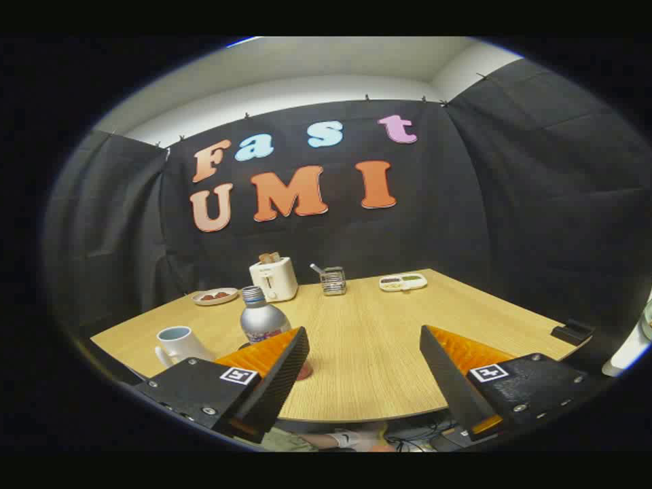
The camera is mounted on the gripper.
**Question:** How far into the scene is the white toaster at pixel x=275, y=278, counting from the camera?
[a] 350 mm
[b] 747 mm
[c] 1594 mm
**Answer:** [b]

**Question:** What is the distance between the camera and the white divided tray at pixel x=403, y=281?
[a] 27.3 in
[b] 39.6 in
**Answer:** [a]

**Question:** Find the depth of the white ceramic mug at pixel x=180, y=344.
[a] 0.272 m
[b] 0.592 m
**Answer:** [a]

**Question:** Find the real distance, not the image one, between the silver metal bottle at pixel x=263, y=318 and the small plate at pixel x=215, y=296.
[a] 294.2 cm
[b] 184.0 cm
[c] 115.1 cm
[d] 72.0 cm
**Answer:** [d]

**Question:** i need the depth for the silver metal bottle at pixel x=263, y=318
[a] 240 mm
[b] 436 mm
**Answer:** [a]

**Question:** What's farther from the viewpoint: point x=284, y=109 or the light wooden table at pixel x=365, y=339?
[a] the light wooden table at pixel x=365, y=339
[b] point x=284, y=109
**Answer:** [b]

